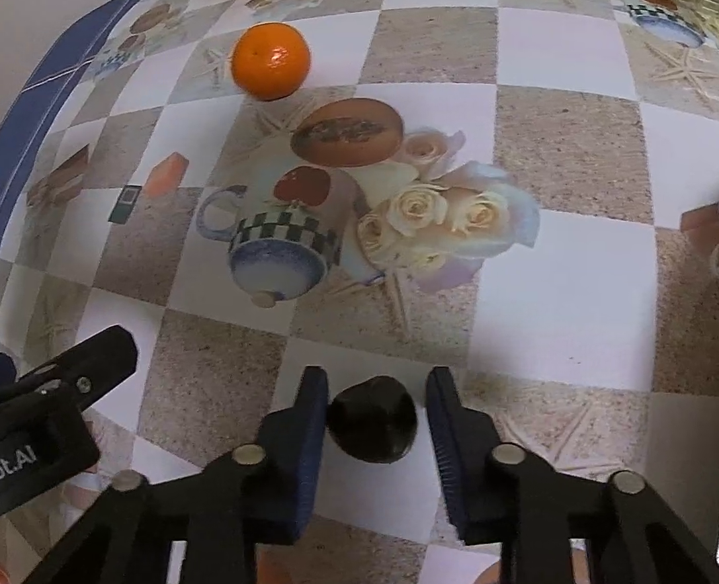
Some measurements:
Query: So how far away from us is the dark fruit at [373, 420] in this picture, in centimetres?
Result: 11.1
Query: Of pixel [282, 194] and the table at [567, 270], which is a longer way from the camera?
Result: pixel [282, 194]
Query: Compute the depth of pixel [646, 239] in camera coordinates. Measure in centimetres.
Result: 12.1
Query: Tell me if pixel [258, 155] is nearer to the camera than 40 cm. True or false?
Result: true
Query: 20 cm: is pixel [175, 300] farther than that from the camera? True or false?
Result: false
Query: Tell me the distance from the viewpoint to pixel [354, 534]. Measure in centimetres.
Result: 12.3
